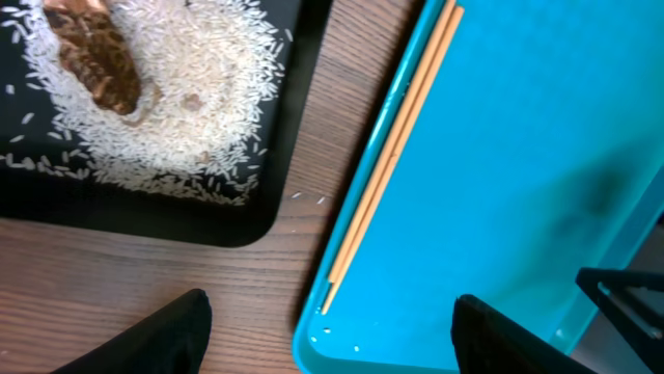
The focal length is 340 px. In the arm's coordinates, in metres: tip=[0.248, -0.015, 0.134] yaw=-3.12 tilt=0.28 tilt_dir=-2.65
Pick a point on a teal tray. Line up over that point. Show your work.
Teal tray: at (522, 201)
Where the gripper would land: (286, 189)
Gap right in the image ≈ 0.204 m
Gap up in the image ≈ -0.039 m
Image right, in the arm's axes = (cos(yaw), sin(yaw)) = (cos(-3.12), sin(-3.12)) = (-1.000, -0.022)
Image up, in the arm's axes = (-sin(yaw), cos(yaw)) = (0.022, -1.000)
Move = gap right * image right + gap up * image up = 0.204 * (-1.000, -0.022) + (-0.039) * (0.022, -1.000) = (-0.205, 0.035) m
New position = tip + move = (0.248, -0.015) + (-0.205, 0.035) = (0.043, 0.020) m
Length of the move = sqrt((-0.205)^2 + 0.035^2) = 0.208 m
Lined up already (within 0.02 m)? 0.208 >= 0.02, so no
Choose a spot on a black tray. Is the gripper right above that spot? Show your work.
Black tray: at (56, 201)
Where the gripper would land: (286, 189)
Gap right in the image ≈ -0.125 m
Gap up in the image ≈ -0.005 m
Image right, in the arm's axes = (cos(yaw), sin(yaw)) = (cos(-3.12), sin(-3.12)) = (-1.000, -0.022)
Image up, in the arm's axes = (-sin(yaw), cos(yaw)) = (0.022, -1.000)
Move = gap right * image right + gap up * image up = -0.125 * (-1.000, -0.022) + (-0.005) * (0.022, -1.000) = (0.125, 0.008) m
New position = tip + move = (0.248, -0.015) + (0.125, 0.008) = (0.373, -0.007) m
Length of the move = sqrt(0.125^2 + 0.008^2) = 0.125 m
Lined up (within 0.02 m)? 0.125 >= 0.02, so no
